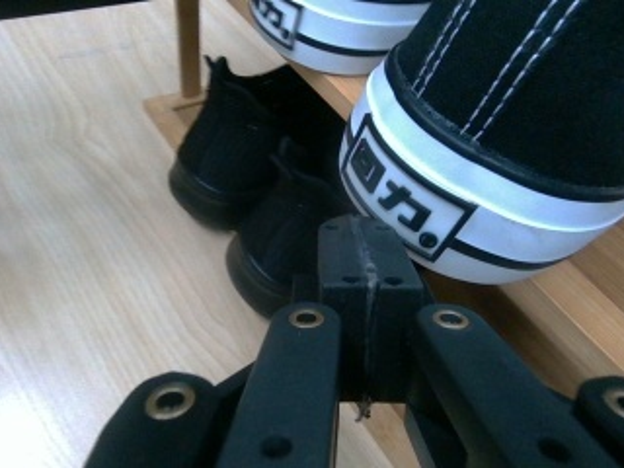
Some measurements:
Using depth, how far is the black shoes near (250, 176) from the spot at pixel (114, 116)?
Answer: 186 mm
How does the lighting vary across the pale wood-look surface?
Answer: It is brightest at the lower left, where the surface looks washed out by glare.
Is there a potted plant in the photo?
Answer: No, there is no potted plant in view.
What's the z-distance of the spot at pixel (32, 381) from the camera?
Answer: 258 mm
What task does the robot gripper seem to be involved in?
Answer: Handling or arranging footwear on a rack
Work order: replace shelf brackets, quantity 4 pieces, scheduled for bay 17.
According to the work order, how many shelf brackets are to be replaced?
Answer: 4 pieces
